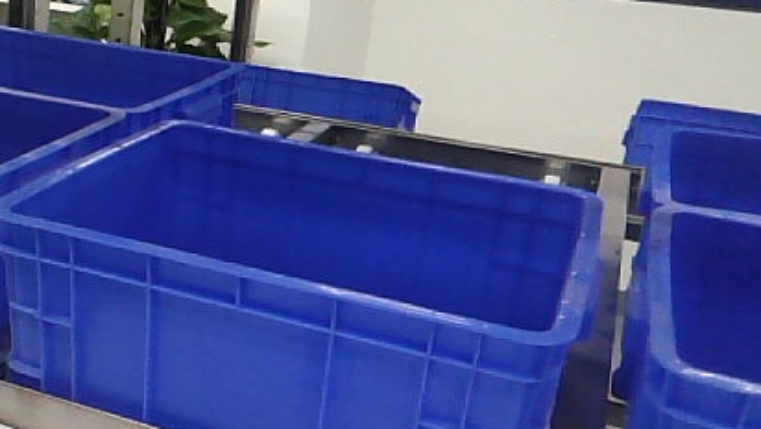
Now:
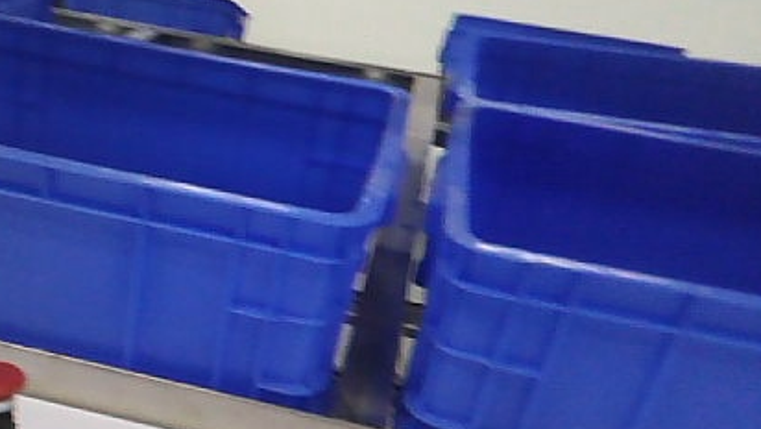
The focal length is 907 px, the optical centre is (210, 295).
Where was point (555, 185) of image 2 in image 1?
out of view
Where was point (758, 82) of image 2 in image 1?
out of view
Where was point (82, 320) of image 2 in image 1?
[270, 424]
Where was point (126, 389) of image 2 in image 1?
out of view
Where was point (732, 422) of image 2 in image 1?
out of view
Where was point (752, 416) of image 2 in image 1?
out of view
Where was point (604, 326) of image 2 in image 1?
out of view
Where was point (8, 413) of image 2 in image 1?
out of view
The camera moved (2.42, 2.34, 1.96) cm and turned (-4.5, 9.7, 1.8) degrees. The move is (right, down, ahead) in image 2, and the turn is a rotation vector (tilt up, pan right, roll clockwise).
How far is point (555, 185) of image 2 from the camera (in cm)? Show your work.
Same point in image 1: out of view, so can't triangulate
Depth: about 81.7 cm
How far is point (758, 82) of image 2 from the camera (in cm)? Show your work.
Same point in image 1: out of view, so can't triangulate
Depth: about 103.8 cm
